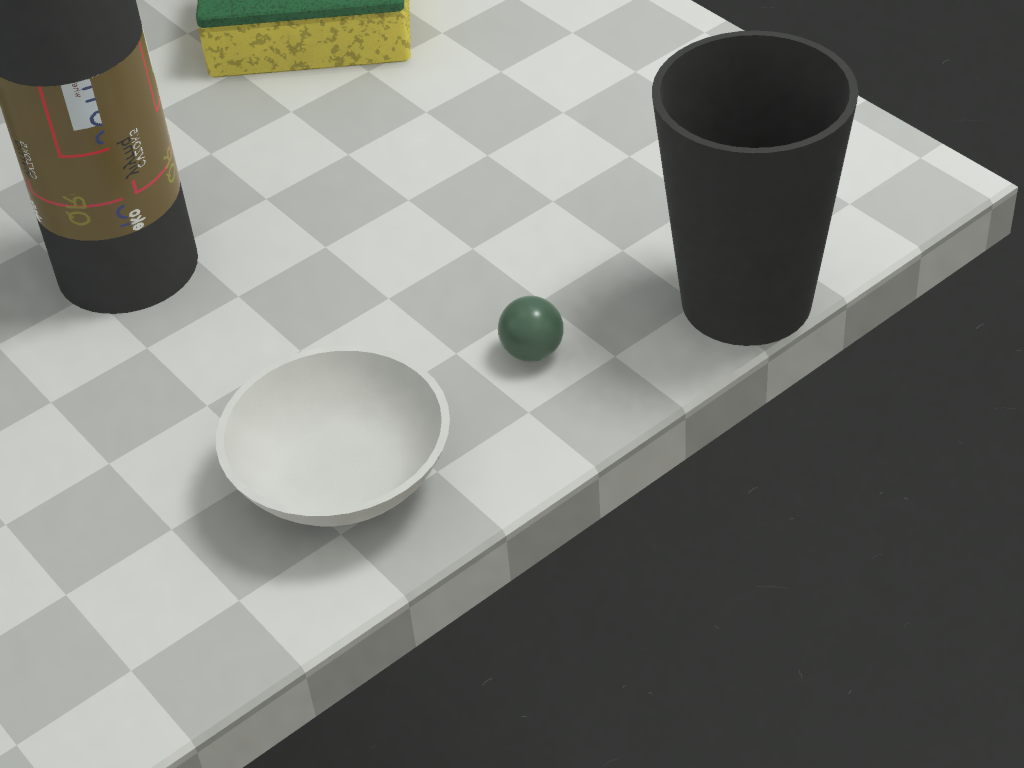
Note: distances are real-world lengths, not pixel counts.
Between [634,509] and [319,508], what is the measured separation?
0.970m

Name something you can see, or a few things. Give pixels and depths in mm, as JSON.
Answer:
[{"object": "cup", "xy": [751, 195], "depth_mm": 655}, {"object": "bowl", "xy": [333, 434], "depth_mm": 695}]

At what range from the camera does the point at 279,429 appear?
2.268ft

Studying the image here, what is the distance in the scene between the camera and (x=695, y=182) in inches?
26.04

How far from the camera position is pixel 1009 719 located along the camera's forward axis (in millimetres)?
1442

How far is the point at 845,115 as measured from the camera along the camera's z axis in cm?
65.0

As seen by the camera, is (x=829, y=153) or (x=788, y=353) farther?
(x=788, y=353)

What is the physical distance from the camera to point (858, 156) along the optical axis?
0.799 metres

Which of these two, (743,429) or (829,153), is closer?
(829,153)

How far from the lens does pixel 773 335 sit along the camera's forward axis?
28.24 inches

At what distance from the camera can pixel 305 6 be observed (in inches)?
33.33

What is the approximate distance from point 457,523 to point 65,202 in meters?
0.204

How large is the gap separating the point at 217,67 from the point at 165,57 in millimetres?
36

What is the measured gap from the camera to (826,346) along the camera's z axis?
0.744m

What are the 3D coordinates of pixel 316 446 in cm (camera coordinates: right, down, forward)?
(-7.4, 2.4, 69.1)

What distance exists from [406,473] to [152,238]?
15.4 cm

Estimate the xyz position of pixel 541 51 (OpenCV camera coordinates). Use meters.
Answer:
(0.014, -0.158, 0.869)

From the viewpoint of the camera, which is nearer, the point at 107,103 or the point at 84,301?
the point at 107,103
